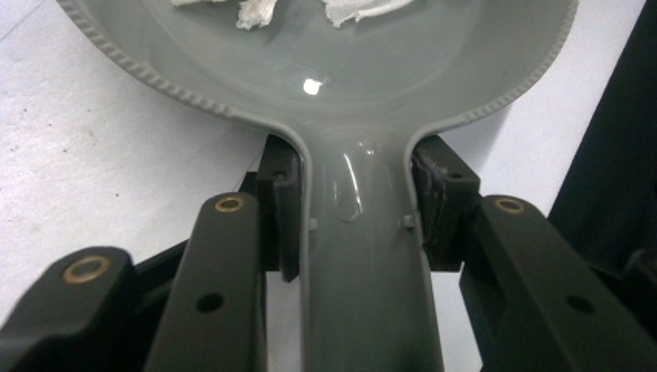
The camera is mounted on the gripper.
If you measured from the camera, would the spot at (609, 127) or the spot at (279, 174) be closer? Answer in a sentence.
Out of the spot at (609, 127) and the spot at (279, 174), closest to the camera is the spot at (279, 174).
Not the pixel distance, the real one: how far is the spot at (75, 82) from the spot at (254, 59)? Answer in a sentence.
The real-world distance between the spot at (75, 82) and the spot at (254, 59) is approximately 6.2 centimetres.
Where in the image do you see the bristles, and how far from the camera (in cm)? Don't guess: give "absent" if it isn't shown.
absent
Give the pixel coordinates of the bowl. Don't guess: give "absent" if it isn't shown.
(364, 233)
